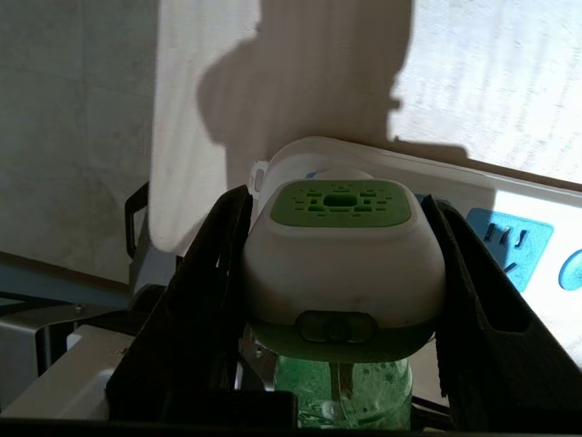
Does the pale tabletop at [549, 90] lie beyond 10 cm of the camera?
Yes

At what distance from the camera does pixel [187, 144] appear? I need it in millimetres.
215 mm, roughly.

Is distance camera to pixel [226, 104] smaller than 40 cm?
Yes

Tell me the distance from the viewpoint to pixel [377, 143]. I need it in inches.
The depth is 7.8 in.

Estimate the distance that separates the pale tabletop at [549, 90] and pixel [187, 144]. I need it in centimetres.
They're about 18.3 cm apart.

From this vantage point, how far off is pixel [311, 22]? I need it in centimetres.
Roughly 18.0 cm.

